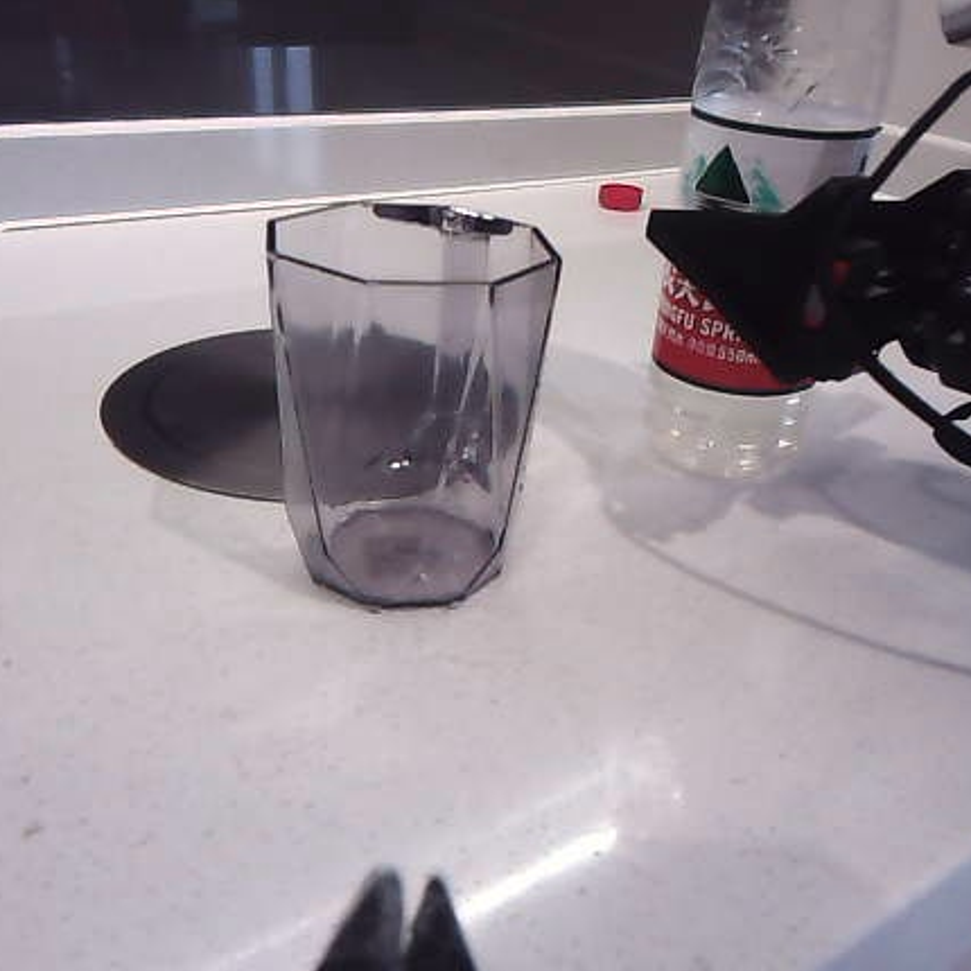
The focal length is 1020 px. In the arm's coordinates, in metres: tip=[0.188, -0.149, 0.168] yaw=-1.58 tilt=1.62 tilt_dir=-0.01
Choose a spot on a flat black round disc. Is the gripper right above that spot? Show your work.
Flat black round disc: at (199, 412)
Spot straight below the gripper: below the picture
Offset right in the picture ≈ -0.112 m
Offset up in the picture ≈ 0.312 m
Picture right, in the arm's axes = (cos(yaw), sin(yaw)) = (cos(-1.58), sin(-1.58)) = (-0.009, -1.000)
Picture up, in the arm's axes = (-sin(yaw), cos(yaw)) = (1.000, -0.009)
Move = offset right × picture right + offset up × picture up = -0.112 × (-0.009, -1.000) + 0.312 × (1.000, -0.009) = (0.313, 0.109) m
New position = tip + move = (0.188, -0.149) + (0.313, 0.109) = (0.501, -0.040) m
Distance to move = √(0.313² + 0.109²) = 0.331 m
Lined up (within 0.02 m)? 0.331 ≥ 0.02, so no
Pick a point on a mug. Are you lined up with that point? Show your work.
Mug: at (412, 400)
Spot straight below the gripper: below the picture
Offset right in the picture ≈ -0.017 m
Offset up in the picture ≈ 0.186 m
Picture right, in the arm's axes = (cos(yaw), sin(yaw)) = (cos(-1.58), sin(-1.58)) = (-0.009, -1.000)
Picture up, in the arm's axes = (-sin(yaw), cos(yaw)) = (1.000, -0.009)
Move = offset right × picture right + offset up × picture up = -0.017 × (-0.009, -1.000) + 0.186 × (1.000, -0.009) = (0.186, 0.015) m
New position = tip + move = (0.188, -0.149) + (0.186, 0.015) = (0.374, -0.134) m
Distance to move = √(0.186² + 0.015²) = 0.187 m
Lined up (within 0.02 m)? 0.187 ≥ 0.02, so no
